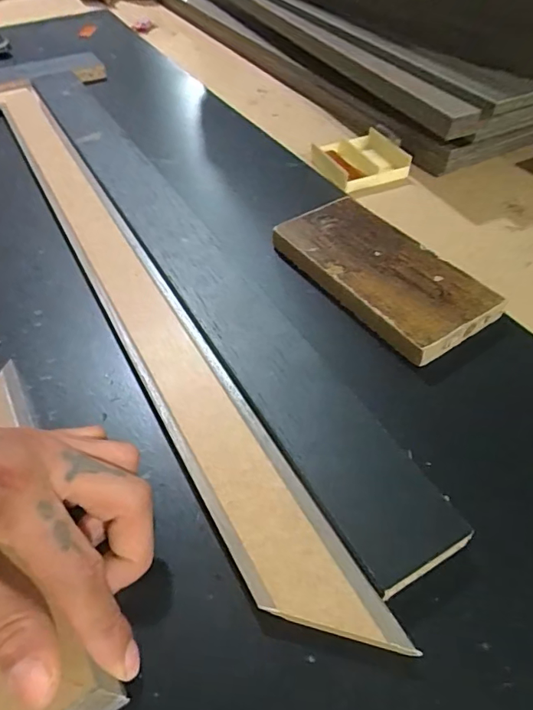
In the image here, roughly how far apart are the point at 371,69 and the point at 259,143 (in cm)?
12.3

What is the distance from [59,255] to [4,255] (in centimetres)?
4.7

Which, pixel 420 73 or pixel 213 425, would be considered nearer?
pixel 213 425

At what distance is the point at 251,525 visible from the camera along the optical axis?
8.72 inches

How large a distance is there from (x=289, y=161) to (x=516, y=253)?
0.221 metres

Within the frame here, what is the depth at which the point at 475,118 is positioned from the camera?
383 millimetres

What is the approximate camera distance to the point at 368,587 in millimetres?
202

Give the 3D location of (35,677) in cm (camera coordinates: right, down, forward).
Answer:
(-8.3, 11.7, 17.5)

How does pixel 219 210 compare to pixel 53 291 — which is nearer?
pixel 53 291

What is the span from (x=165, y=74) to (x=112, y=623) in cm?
63.2

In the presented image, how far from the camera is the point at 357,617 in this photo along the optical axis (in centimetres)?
19.5

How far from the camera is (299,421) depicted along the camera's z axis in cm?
25.1

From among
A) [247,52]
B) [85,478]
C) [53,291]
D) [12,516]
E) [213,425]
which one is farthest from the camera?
[247,52]

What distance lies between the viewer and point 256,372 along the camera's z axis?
27.4cm

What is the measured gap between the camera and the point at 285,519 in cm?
22.3

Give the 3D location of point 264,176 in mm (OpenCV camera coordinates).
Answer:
(-2, -163, 441)

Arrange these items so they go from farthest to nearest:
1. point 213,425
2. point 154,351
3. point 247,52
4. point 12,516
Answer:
point 247,52, point 154,351, point 213,425, point 12,516

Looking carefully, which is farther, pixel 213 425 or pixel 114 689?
pixel 213 425

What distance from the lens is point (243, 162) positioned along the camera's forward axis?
1.529 ft

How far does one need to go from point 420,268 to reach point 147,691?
27.8 centimetres

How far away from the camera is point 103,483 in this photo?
0.199m

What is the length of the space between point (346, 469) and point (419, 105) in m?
0.329

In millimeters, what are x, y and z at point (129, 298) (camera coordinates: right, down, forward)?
(-92, -38, 324)
